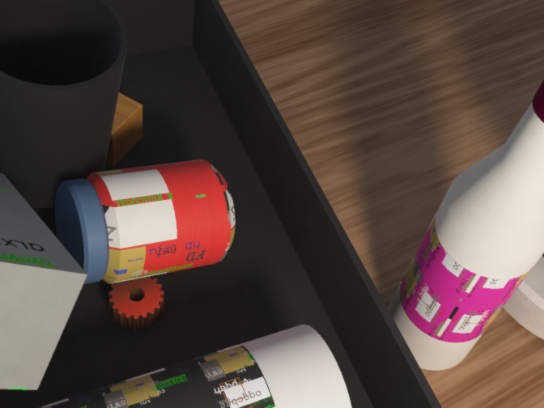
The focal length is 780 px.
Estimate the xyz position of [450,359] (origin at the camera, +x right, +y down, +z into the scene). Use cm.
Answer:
(11.4, 9.9, 50.2)

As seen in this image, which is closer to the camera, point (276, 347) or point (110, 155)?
point (276, 347)

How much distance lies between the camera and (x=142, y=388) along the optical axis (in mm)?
402

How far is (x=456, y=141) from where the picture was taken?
640mm

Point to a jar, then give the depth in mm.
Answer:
(146,220), 457 mm

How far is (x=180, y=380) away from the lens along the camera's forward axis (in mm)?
405

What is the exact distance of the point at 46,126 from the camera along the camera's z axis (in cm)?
43.5

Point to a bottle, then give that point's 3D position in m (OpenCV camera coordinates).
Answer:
[496,221], at (0.113, 0.009, 0.395)

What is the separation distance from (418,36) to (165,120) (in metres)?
0.26

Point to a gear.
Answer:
[139,309]

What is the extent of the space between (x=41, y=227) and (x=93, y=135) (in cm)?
8.0

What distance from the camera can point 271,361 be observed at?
16.38 inches

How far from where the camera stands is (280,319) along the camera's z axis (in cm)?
51.6

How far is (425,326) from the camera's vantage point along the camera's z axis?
0.48 meters

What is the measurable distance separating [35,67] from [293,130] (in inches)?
8.15

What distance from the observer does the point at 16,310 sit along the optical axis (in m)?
0.36

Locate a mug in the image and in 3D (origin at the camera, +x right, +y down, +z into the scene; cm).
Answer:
[40, 116], at (-12.7, -4.8, 42.8)

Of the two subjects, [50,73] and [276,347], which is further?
[50,73]

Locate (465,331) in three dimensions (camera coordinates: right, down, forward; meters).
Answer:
(0.115, 0.076, 0.470)

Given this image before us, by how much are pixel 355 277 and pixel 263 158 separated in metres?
0.14
